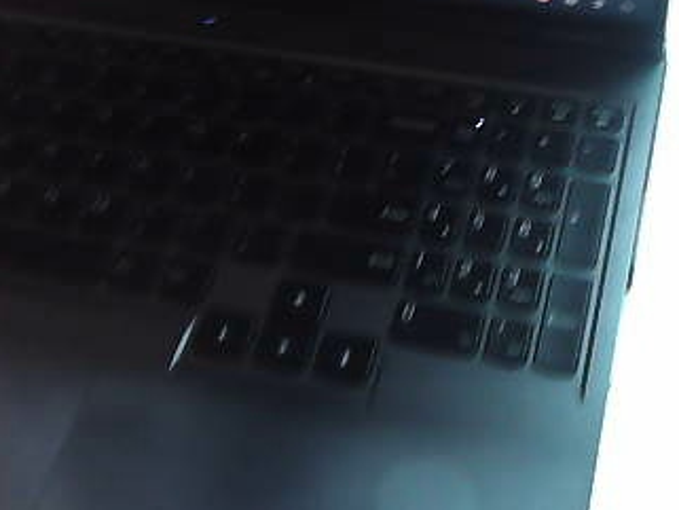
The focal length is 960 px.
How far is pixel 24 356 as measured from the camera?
0.336 meters

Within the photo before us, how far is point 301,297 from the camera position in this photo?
0.325m

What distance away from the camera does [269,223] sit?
13.41 inches

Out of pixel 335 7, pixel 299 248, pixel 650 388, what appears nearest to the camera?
pixel 650 388

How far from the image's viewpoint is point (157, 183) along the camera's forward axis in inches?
14.10

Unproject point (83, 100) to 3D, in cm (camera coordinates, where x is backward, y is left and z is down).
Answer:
(-38.2, 9.7, -6.0)

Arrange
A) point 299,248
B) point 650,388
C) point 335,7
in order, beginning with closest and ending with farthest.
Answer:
point 650,388
point 299,248
point 335,7

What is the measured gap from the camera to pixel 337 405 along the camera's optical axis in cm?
30.5

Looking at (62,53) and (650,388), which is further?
(62,53)

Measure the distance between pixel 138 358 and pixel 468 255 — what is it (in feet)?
0.368

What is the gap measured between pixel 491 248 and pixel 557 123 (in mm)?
55

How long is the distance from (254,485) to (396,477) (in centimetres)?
4.3

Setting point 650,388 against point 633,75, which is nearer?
point 650,388

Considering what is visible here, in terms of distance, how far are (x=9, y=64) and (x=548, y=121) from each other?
21.5 centimetres

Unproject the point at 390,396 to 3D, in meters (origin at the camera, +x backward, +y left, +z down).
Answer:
(-0.302, -0.016, 0.044)

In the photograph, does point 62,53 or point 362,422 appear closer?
point 362,422

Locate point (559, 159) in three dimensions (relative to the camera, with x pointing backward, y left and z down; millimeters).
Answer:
(-328, -76, -33)

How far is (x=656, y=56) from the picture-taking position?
13.33 inches

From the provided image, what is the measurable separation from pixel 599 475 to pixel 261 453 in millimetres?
102

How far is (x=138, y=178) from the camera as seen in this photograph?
0.360 m

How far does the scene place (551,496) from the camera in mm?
278

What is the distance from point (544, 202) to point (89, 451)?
0.541ft

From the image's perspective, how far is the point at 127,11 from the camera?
1.306 feet
